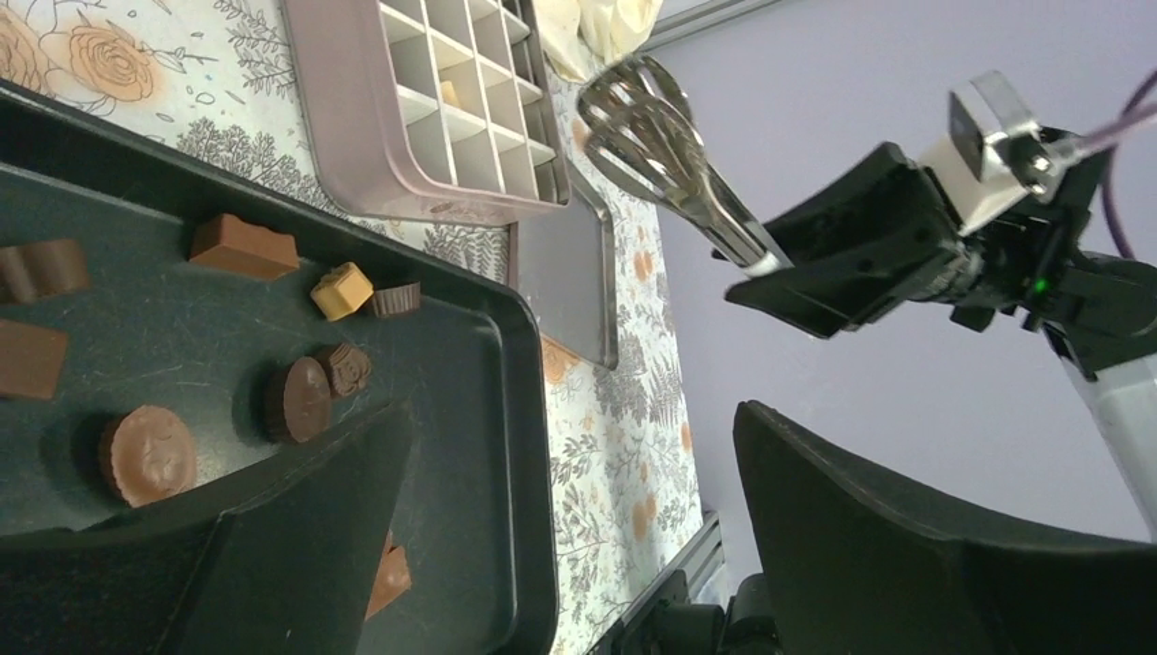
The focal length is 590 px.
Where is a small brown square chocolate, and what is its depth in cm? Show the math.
Location: (34, 344)
Endpoints: (33, 325), (33, 399)
Size in the image = 399 - 325 = 74 px
True size ≈ 2.1 cm
Distance = focal length · true size / size in the image = 590 · 2.1 / 74 = 16.7 cm
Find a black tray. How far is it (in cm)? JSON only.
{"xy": [182, 330], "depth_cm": 22.0}
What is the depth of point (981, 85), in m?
0.301
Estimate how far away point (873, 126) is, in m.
0.791
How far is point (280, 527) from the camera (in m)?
0.083
